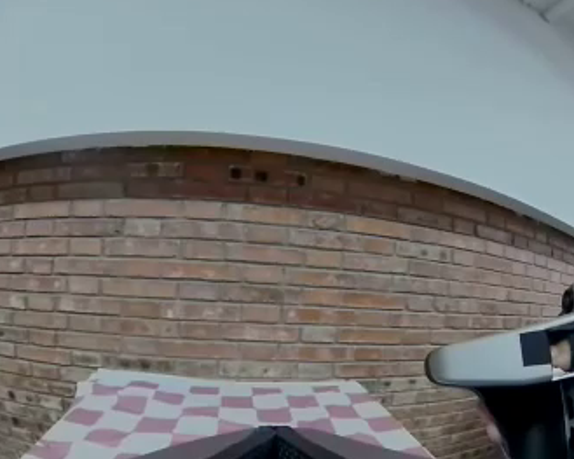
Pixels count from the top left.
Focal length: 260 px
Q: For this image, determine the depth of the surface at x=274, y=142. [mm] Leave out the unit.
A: 687
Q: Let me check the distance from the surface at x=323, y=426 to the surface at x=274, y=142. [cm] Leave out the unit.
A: 70.0
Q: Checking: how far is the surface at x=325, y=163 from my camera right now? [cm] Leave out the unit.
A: 82.5
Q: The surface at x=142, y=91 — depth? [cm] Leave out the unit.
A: 62.0
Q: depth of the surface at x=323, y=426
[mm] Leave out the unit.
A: 475
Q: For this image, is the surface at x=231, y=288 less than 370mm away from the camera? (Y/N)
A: N
